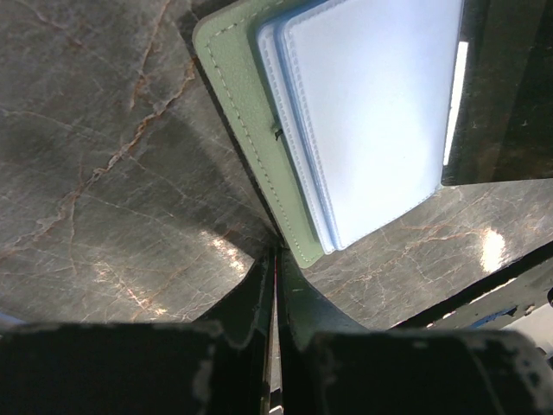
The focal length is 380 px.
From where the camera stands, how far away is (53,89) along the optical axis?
81 mm

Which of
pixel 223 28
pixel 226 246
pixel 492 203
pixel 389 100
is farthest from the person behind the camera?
pixel 492 203

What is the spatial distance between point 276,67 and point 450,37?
0.05 metres

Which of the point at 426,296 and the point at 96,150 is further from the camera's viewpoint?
the point at 426,296

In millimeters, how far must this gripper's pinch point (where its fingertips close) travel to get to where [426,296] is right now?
146

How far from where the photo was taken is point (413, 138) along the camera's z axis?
0.12 metres

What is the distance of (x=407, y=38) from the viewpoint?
0.10 m

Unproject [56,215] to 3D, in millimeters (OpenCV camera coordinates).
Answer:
(-60, 2, 102)

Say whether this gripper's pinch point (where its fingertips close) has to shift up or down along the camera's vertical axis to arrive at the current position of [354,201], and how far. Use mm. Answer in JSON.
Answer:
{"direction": "up", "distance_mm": 21}

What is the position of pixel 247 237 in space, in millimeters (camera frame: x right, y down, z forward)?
(-11, 11, 138)

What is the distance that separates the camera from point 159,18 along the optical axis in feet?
0.26

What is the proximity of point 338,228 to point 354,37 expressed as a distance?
0.07 metres

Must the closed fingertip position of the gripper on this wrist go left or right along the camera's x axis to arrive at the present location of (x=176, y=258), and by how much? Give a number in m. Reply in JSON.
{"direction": "left", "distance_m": 0.034}

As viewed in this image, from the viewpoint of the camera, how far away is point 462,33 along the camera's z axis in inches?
4.03

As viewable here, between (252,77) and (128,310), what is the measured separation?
0.10 metres

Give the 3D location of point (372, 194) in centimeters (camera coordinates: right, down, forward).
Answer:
(3.5, -0.4, 13.4)

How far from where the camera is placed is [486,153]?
5.33 inches

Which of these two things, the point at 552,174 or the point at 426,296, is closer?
the point at 552,174

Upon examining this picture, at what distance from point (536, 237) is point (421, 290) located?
0.09 meters

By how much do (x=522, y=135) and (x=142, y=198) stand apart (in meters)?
0.13

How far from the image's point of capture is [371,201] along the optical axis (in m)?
0.14

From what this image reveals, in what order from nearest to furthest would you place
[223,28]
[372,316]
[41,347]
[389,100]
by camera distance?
[41,347] < [223,28] < [389,100] < [372,316]

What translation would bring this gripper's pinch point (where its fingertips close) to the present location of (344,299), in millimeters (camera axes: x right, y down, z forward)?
(38, 31, 55)

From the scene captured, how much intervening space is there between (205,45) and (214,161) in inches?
1.35

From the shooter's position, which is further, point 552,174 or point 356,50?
point 552,174

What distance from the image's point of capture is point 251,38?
0.09 meters

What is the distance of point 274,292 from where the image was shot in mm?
104
